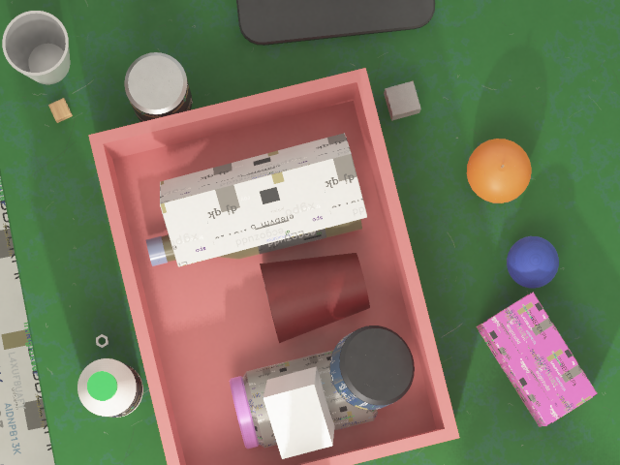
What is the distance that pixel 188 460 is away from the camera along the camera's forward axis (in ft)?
7.263

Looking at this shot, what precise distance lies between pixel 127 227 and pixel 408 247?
1.029 feet

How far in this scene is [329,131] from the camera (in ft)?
7.389

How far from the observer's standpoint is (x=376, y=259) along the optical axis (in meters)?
2.238

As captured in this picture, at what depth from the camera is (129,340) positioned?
2.229 metres

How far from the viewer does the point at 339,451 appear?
7.272ft

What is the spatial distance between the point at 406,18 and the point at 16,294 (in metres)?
1.020

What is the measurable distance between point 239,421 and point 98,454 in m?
0.180

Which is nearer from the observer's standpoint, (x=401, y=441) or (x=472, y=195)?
(x=401, y=441)

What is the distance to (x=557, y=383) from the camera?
2.159 m

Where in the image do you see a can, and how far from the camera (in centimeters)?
(157,86), 213.5 centimeters

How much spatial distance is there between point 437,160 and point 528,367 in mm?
259

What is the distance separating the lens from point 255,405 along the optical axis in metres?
2.137

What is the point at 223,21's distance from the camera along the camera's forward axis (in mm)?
2266

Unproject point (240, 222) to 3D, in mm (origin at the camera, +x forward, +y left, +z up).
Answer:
(2101, 72, 11)

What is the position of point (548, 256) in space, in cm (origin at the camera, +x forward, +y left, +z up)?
(219.1, -25.8, -2.6)

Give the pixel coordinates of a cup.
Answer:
(313, 293)

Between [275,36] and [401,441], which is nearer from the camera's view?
[401,441]
